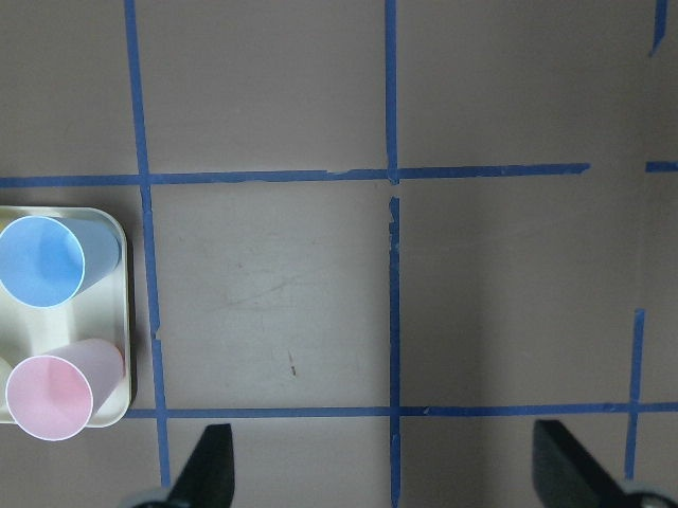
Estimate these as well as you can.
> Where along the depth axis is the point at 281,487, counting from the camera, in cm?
51.9
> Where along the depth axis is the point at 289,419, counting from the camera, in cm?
50.8
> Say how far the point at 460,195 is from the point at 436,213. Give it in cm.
2.8
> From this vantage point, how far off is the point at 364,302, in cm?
48.9
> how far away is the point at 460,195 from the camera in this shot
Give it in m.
0.471
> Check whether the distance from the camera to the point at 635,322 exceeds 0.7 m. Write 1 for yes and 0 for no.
0
